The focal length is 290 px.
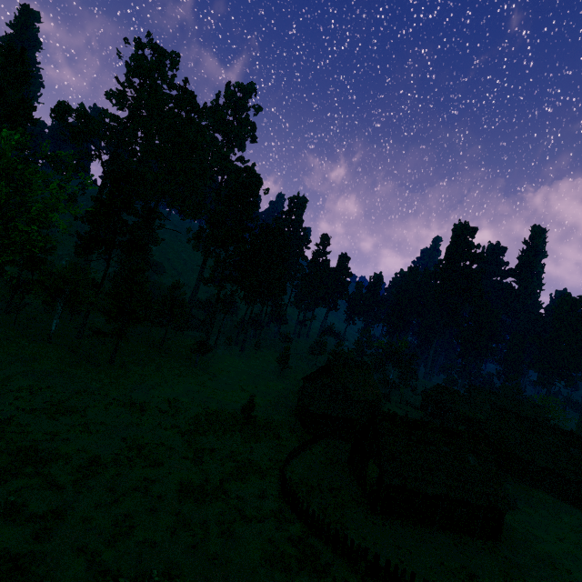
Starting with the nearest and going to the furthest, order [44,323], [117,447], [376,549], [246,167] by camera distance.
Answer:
[376,549] < [117,447] < [44,323] < [246,167]

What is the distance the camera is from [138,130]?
5647cm

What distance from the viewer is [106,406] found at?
29828 millimetres

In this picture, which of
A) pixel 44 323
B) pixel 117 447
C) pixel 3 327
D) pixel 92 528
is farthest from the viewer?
pixel 44 323

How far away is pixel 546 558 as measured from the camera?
25062 millimetres

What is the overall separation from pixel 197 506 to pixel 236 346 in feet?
164

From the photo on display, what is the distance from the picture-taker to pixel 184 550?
52.9 ft

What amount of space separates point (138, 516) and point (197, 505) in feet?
12.1

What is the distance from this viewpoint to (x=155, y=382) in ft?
128

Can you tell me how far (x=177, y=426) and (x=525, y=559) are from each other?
109 ft

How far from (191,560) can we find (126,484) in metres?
7.66

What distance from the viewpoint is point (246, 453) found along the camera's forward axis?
92.0ft

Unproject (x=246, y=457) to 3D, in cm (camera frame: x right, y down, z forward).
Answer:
(-410, 1553, 2708)

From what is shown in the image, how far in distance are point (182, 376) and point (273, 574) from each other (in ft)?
108

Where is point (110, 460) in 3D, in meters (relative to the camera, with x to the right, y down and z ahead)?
(-13.83, 12.99, 22.30)

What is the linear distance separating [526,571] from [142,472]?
31.4m

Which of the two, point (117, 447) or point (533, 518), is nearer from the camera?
point (117, 447)

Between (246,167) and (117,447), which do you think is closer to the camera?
(117,447)

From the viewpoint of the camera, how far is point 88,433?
24625 millimetres

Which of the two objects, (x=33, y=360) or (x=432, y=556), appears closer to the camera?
(x=432, y=556)

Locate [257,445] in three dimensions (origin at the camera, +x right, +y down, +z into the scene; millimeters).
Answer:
(-3431, 15932, 30078)

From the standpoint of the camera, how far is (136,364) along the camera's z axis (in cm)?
4100

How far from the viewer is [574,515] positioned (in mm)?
32938
